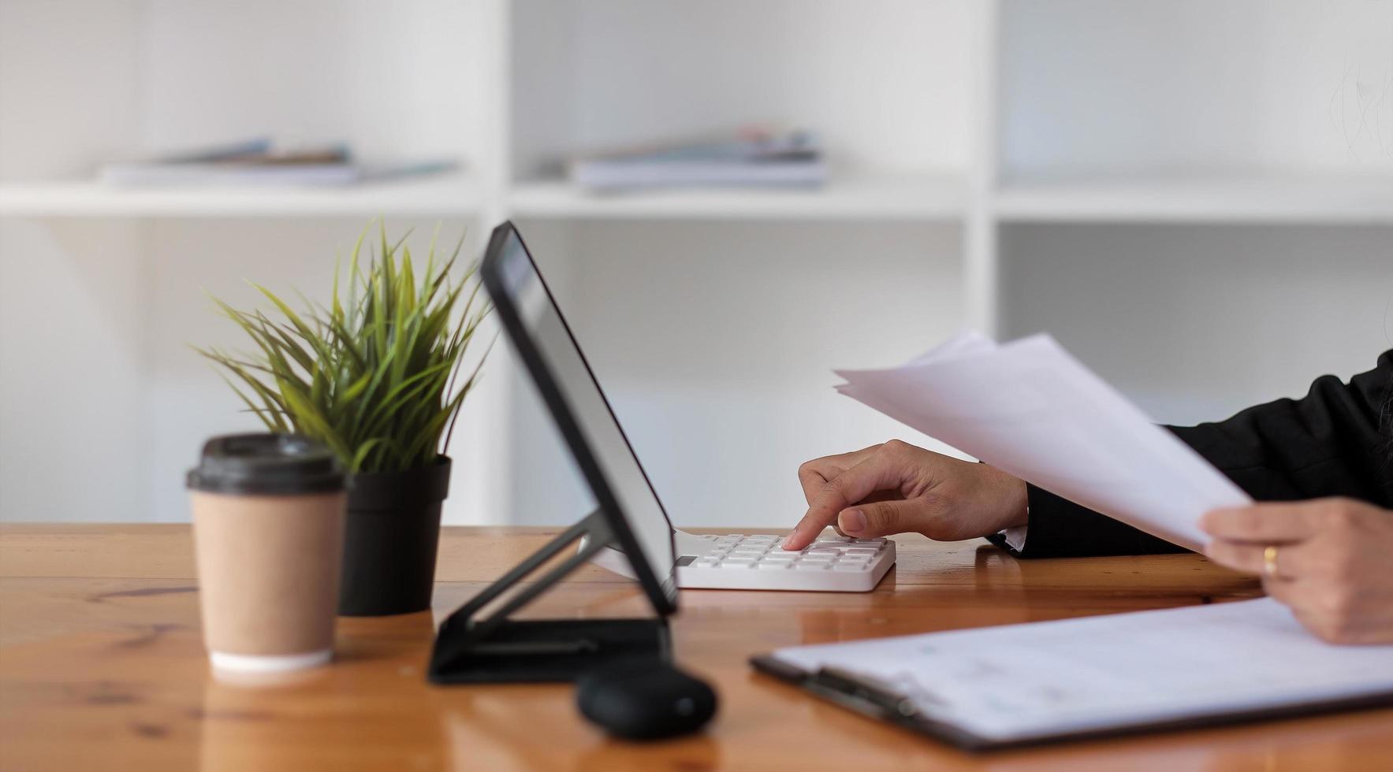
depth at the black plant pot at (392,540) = 124.0 cm
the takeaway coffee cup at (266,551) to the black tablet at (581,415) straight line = 17.8 cm
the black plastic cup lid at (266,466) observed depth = 106.5 cm
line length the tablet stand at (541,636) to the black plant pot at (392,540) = 13.2 cm
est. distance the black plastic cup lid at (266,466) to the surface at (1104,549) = 63.9 cm
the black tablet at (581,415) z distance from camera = 109.5 cm
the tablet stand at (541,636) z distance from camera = 116.2 cm
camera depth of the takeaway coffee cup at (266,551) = 107.6 cm
